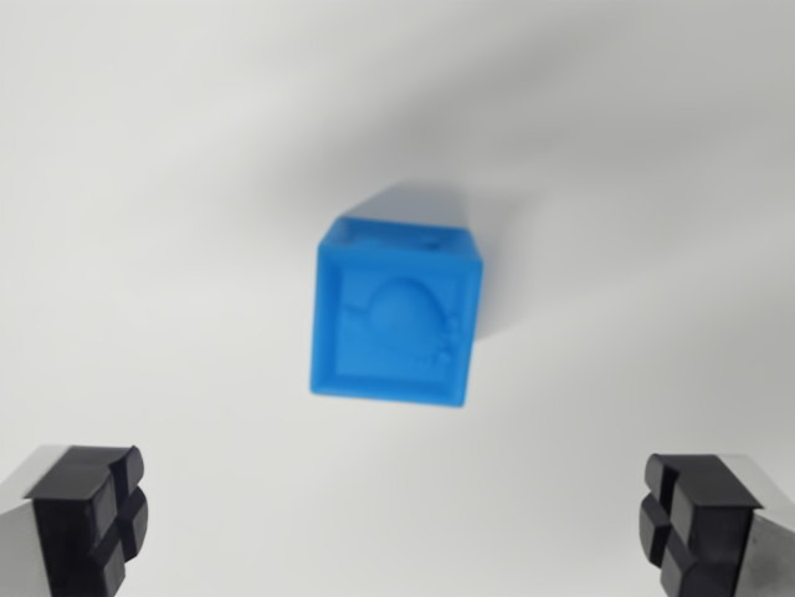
Operator: Test: the blue cube @ 399,285 width greater than 3 cm? Answer yes or no.
Robot: Yes.
Operator: What is the depth value of the blue cube @ 399,285, in centimetres?
Robot: 20.5
